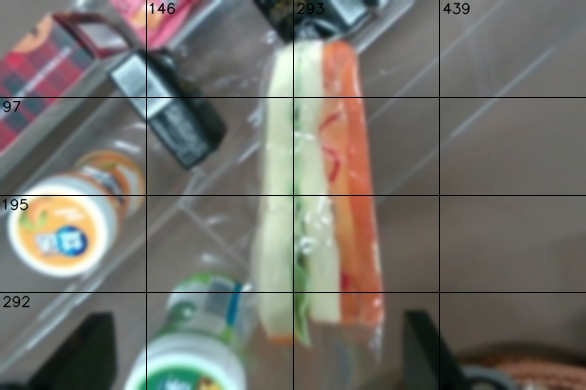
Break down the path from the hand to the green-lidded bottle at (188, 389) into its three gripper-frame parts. left 3.8 cm, then down 6.3 cm, then forward 5.6 cm
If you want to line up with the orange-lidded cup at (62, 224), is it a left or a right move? left
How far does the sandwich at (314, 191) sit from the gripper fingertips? 6.9 cm
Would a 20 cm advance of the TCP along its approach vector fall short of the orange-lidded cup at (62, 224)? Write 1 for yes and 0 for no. 0
